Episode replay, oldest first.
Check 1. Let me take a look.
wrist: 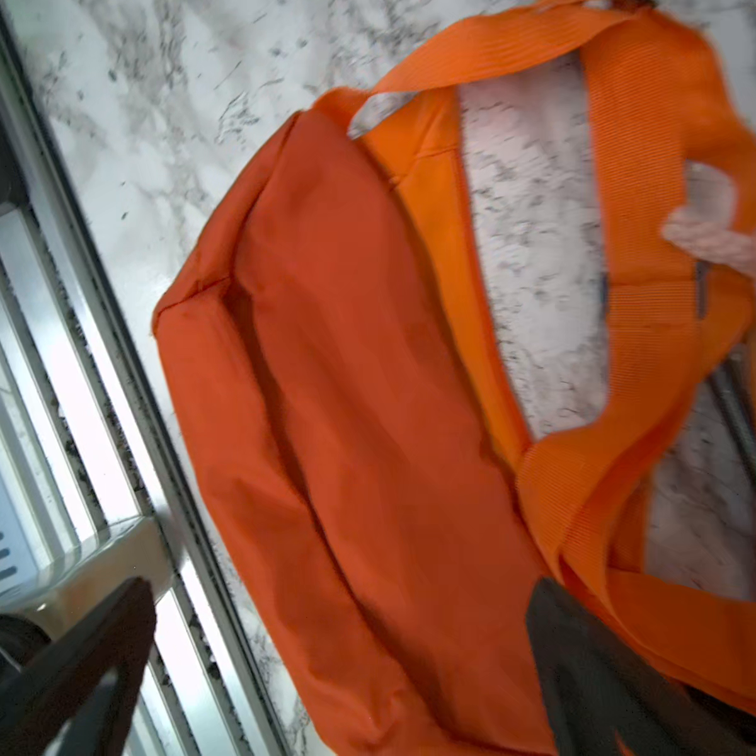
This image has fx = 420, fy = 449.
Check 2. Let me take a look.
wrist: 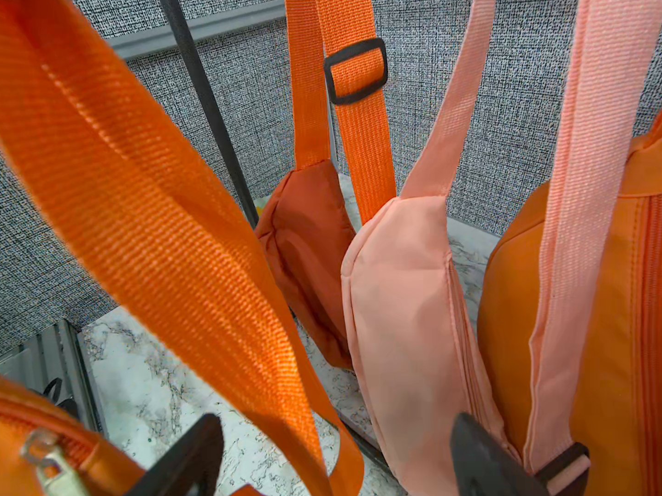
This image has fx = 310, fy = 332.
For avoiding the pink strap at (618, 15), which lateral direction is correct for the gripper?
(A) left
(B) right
(A) left
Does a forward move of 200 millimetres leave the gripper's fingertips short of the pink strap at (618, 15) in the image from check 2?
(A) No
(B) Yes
(A) No
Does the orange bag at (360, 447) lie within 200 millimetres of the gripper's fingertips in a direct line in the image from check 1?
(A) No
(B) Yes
(B) Yes
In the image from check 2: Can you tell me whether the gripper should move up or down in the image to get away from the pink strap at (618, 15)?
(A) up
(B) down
(B) down
